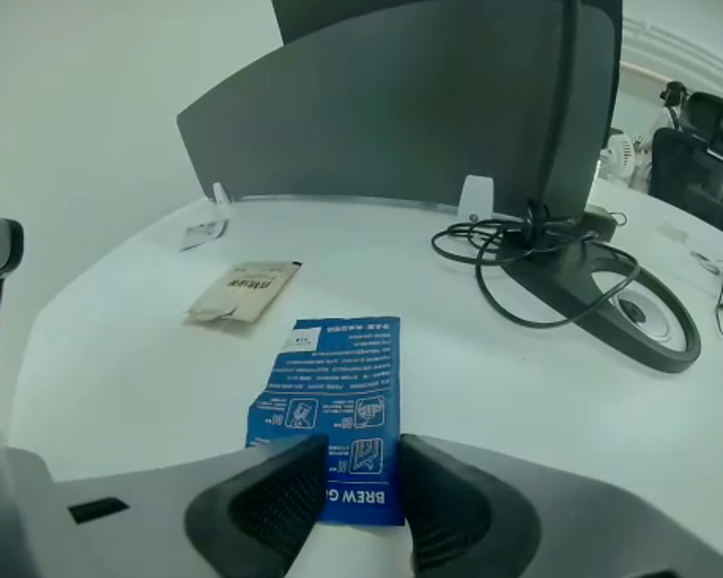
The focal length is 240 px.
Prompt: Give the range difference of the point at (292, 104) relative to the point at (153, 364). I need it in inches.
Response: 6.0 inches

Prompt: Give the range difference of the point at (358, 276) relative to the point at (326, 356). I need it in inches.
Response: 2.8 inches

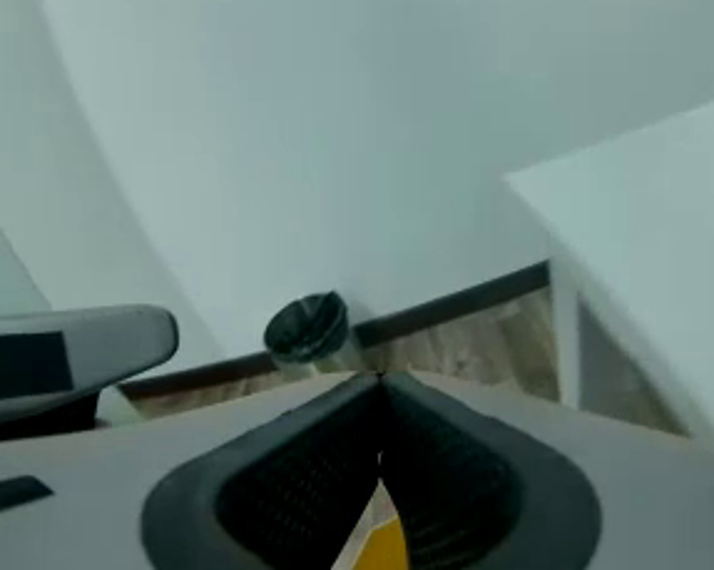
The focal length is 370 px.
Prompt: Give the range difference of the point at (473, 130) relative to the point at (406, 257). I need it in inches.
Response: -9.0 inches

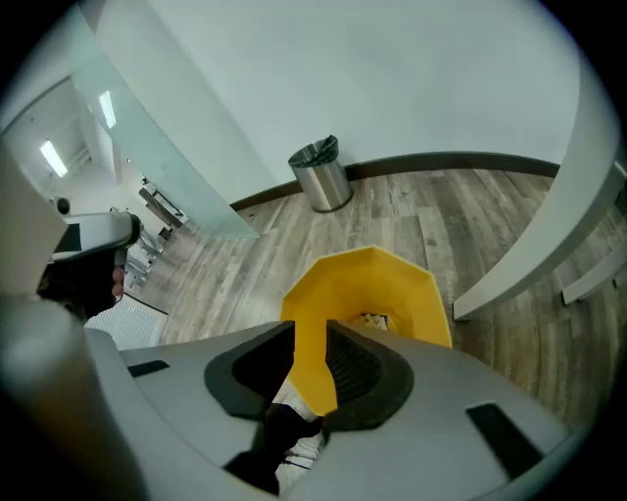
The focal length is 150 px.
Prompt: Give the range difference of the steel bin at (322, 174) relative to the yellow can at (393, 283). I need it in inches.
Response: 14.8 inches

